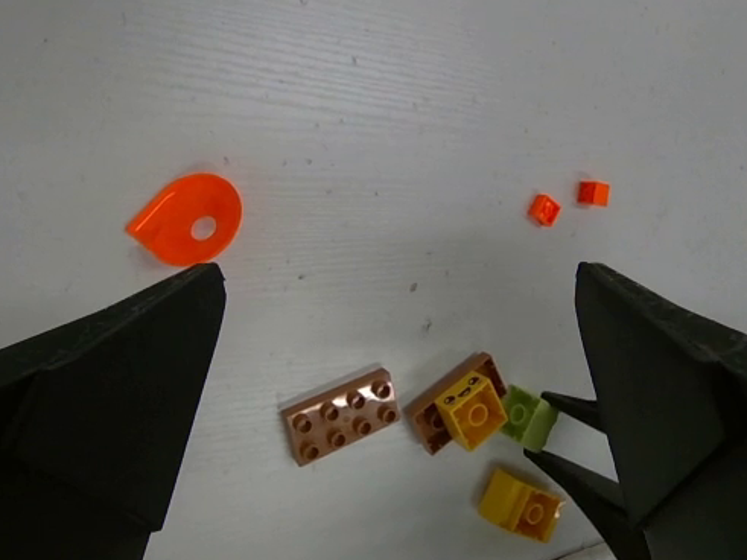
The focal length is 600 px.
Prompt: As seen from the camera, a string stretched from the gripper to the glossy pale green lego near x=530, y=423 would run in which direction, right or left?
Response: Right

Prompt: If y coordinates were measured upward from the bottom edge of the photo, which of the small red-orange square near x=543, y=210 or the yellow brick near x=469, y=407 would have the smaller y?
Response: The yellow brick

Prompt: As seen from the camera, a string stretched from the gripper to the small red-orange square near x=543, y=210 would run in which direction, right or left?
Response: Right

